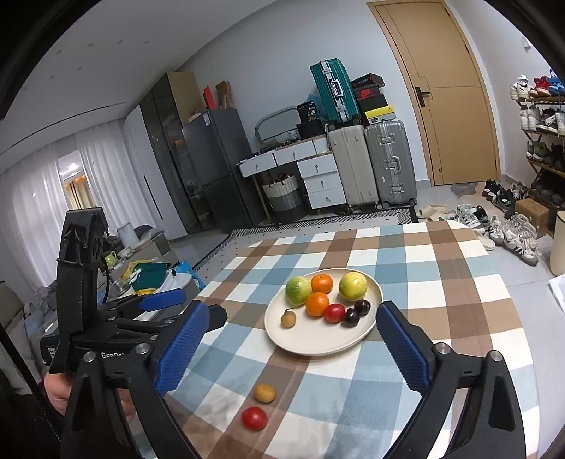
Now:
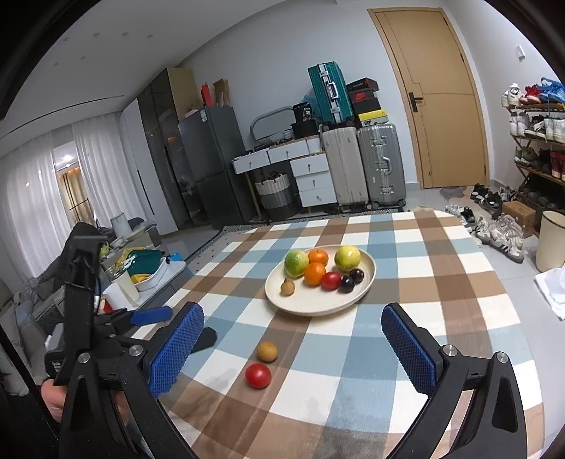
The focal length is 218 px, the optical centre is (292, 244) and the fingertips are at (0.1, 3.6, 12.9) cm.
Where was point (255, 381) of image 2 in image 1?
[251, 424]
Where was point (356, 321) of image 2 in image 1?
[358, 362]
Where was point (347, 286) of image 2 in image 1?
[351, 321]
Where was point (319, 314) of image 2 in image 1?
[319, 355]
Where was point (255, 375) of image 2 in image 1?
[251, 419]
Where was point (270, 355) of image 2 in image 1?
[267, 397]
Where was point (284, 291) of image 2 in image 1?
[285, 324]
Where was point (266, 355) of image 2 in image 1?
[262, 397]
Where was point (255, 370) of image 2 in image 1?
[251, 414]
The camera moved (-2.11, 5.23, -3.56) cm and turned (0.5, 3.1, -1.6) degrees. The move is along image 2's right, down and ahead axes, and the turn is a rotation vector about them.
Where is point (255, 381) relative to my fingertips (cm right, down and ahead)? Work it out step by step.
In image 1: (251, 424)
Lens distortion: too large to triangulate
Depth by eye: about 22.0 cm
Right of the camera: about -4.5 cm
Down from the camera: about 16.5 cm
From the fingertips = (right, down, depth) - fingertips = (-4.5, 16.5, 22.0) - (0.1, 3.6, 12.9) = (-4.6, 12.9, 9.1) cm
Between the fingers? no
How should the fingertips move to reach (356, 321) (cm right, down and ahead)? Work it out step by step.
In image 1: (358, 362)
Lens distortion: too large to triangulate
Depth by eye: about 29.5 cm
Right of the camera: about 9.3 cm
Down from the camera: about 11.3 cm
From the fingertips = (right, down, depth) - fingertips = (9.3, 11.3, 29.5) - (0.1, 3.6, 12.9) = (9.2, 7.7, 16.6) cm
Between the fingers? no
